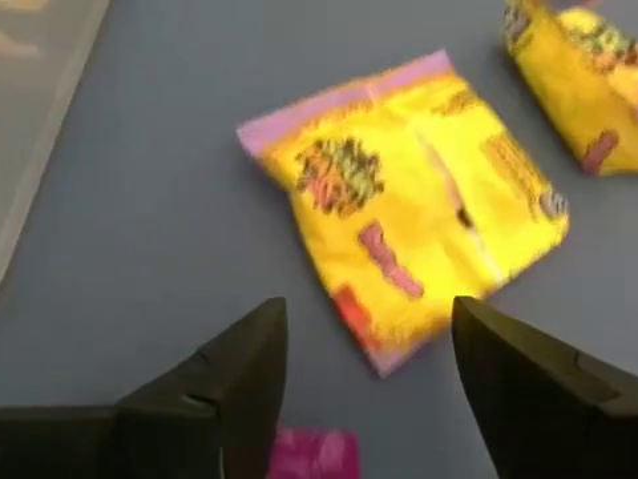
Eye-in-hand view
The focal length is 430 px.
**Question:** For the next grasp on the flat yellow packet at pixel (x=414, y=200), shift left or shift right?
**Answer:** right

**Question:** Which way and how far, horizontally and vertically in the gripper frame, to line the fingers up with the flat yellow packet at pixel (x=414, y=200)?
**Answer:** 1.3 centimeters right / 2.5 centimeters up

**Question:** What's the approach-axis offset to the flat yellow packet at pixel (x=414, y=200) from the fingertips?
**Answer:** 2.0 centimeters

